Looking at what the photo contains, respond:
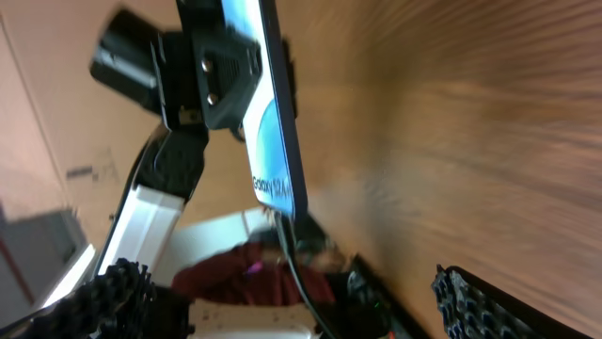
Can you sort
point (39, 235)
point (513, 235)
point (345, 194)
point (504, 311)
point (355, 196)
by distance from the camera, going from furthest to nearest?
point (39, 235)
point (345, 194)
point (355, 196)
point (513, 235)
point (504, 311)

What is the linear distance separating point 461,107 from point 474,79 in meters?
0.029

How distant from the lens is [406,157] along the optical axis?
1.277 ft

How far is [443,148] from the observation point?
12.54 inches

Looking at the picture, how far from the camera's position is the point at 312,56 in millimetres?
629

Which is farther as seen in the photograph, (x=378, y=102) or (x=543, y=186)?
(x=378, y=102)

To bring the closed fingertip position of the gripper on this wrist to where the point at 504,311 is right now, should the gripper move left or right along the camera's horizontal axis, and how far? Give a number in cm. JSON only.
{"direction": "right", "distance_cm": 4.6}

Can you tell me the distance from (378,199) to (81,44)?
0.830m

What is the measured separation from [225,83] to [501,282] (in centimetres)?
30.2

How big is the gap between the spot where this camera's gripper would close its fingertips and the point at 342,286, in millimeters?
627

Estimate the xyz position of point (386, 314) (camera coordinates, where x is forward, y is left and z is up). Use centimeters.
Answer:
(50.8, -14.7, -24.5)

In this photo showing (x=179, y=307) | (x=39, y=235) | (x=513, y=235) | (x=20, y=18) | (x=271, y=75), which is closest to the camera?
(x=271, y=75)

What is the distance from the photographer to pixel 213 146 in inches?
37.67

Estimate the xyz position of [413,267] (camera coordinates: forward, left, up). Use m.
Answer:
(0.444, -0.168, -0.145)

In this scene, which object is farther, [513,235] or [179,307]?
[179,307]

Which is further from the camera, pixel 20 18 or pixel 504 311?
pixel 20 18

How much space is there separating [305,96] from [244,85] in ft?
1.979

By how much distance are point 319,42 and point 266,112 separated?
18.66 inches

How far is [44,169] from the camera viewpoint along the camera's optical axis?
2.655 feet

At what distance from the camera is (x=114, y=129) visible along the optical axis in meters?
0.835

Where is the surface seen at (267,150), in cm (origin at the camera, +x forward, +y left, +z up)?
(16.4, 1.6, 1.0)

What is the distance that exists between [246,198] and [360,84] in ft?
2.145

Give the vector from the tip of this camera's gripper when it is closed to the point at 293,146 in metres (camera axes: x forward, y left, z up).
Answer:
(0.048, 0.002, 0.045)

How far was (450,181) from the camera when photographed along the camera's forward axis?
0.322 meters

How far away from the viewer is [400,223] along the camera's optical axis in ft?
1.470

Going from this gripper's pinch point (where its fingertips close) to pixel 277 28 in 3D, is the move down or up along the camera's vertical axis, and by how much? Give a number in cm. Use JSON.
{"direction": "up", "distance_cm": 9.8}

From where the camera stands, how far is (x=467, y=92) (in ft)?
0.885
